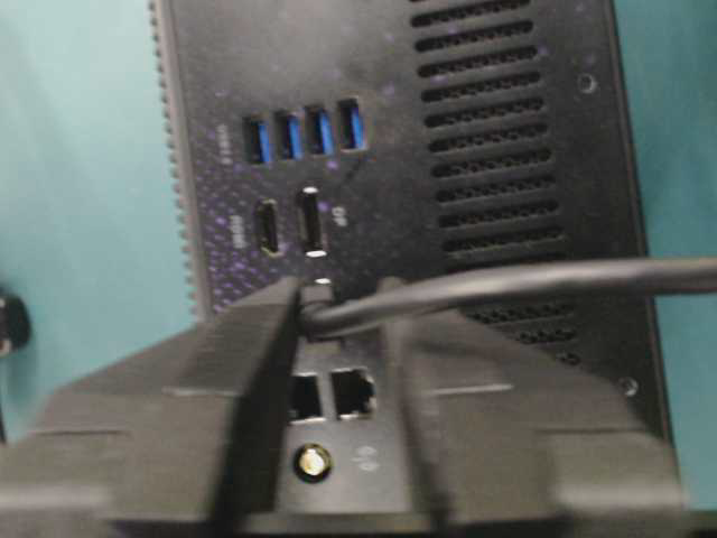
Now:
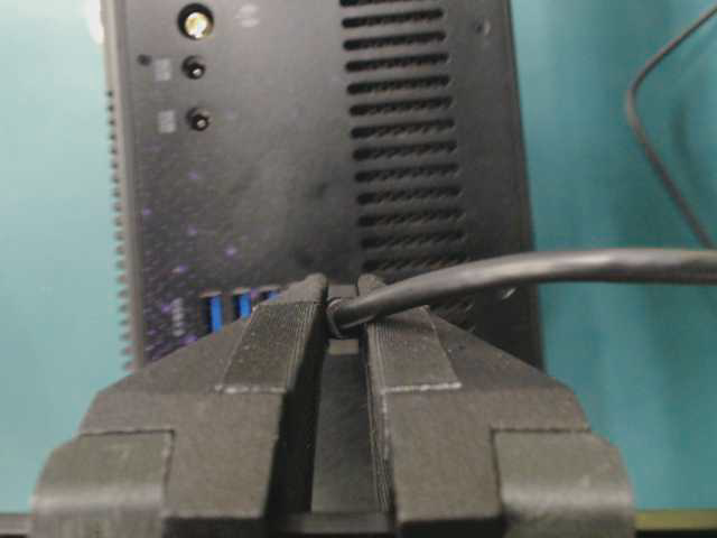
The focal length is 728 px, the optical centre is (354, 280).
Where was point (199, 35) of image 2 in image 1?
out of view
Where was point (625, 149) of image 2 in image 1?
out of view
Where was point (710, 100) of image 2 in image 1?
out of view
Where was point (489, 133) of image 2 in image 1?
out of view
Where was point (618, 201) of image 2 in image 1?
out of view
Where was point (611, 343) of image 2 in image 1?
out of view
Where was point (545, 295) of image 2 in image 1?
[654, 163]
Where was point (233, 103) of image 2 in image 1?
out of view
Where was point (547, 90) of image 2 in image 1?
out of view
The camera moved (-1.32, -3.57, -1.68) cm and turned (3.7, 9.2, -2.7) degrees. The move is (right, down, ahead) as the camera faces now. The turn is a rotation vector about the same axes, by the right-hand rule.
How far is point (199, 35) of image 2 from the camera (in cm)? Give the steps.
In image 1: out of view, so can't triangulate
Depth by eye ~ 20.6 cm
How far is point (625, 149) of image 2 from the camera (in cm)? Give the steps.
In image 1: out of view, so can't triangulate
Depth by eye ~ 39.1 cm
